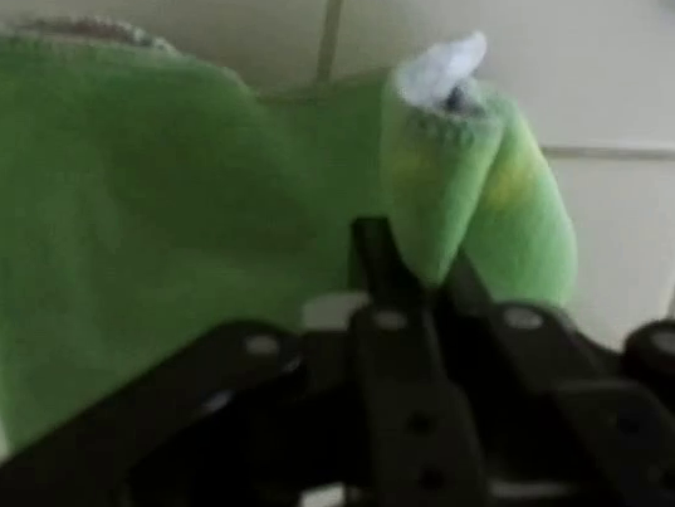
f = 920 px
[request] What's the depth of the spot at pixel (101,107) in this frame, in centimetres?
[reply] The spot at pixel (101,107) sits 17.2 cm from the camera.
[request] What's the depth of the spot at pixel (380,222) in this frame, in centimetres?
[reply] The spot at pixel (380,222) sits 16.5 cm from the camera.
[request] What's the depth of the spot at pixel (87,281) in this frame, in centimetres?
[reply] The spot at pixel (87,281) sits 17.4 cm from the camera.
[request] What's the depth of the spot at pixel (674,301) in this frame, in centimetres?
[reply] The spot at pixel (674,301) sits 26.5 cm from the camera.
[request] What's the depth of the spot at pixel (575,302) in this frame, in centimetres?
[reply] The spot at pixel (575,302) sits 25.3 cm from the camera.
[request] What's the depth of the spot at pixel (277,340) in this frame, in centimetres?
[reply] The spot at pixel (277,340) sits 12.2 cm from the camera.
